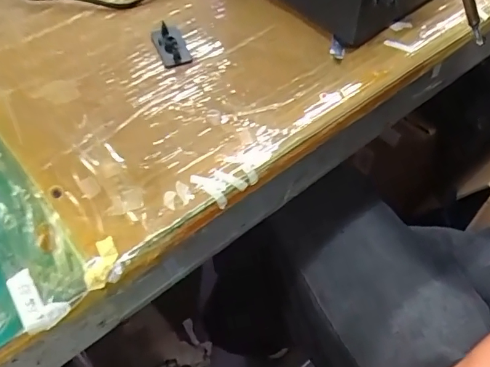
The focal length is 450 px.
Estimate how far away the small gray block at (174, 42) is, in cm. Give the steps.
Endpoints: (162, 21), (183, 64)
Actual size ≈ 3.3 cm
Size in pixels = √((183 - 162)² + (64 - 21)²) = 48 px
Distance = focal length · actual size / size in pixels = 450 · 3.3 / 48 = 30.9 cm
